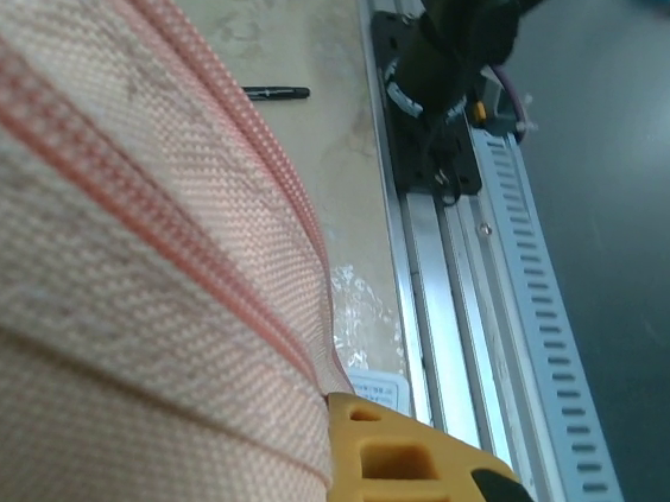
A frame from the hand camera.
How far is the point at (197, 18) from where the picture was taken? 14.9 in
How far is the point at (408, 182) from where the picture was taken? 13.6 in
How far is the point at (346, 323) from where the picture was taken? 11.4 in
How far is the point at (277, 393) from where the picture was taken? 2.1 in
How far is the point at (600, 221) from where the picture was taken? 15.5 in
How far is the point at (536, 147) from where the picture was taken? 16.4 in
